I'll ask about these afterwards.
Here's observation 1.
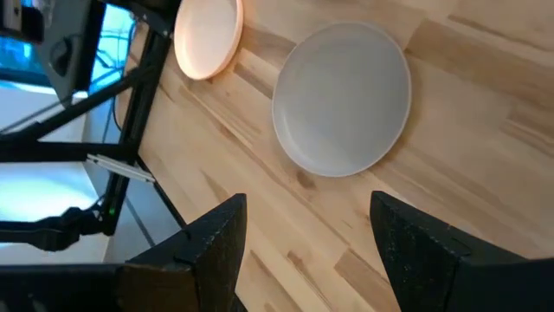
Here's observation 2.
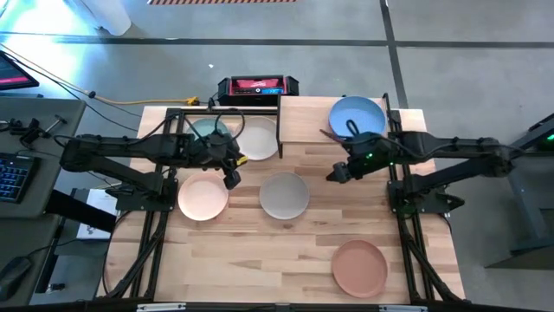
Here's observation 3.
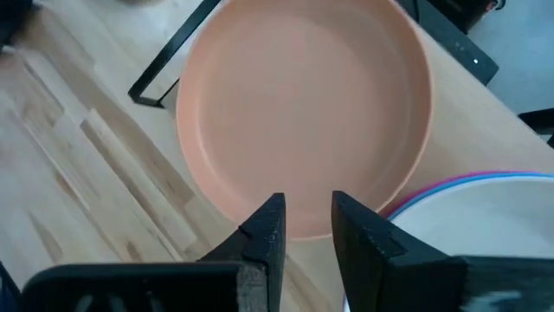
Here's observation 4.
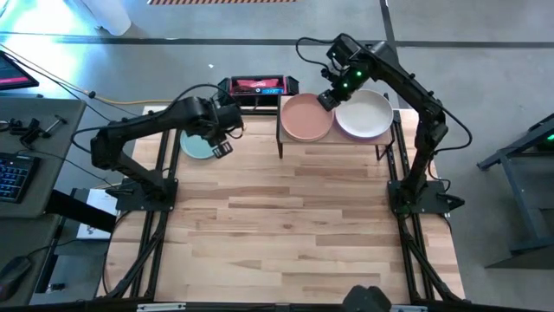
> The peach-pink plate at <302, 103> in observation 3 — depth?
Approximately 22.8cm
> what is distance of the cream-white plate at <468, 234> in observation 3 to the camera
Approximately 19.1cm
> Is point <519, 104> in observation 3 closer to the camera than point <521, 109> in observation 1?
No
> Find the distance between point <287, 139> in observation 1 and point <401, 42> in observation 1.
Approximately 18.7cm
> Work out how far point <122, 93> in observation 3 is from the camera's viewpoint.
Approximately 45.0cm
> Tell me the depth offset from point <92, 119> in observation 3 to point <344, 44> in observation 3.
Approximately -26.6cm
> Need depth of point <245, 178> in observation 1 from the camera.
Approximately 47.0cm
